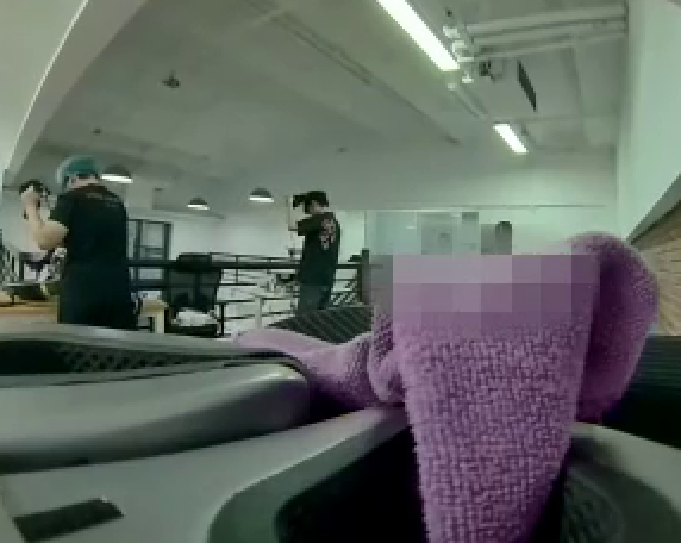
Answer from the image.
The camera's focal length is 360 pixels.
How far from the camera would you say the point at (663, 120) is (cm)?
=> Estimated at 86 cm.
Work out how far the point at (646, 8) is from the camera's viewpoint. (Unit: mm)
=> Its depth is about 875 mm.
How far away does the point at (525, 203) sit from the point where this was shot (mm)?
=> About 4141 mm.
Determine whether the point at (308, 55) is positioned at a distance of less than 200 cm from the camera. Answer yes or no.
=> no
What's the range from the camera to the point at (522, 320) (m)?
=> I'd say 0.07 m.
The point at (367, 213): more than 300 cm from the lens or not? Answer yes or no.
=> yes
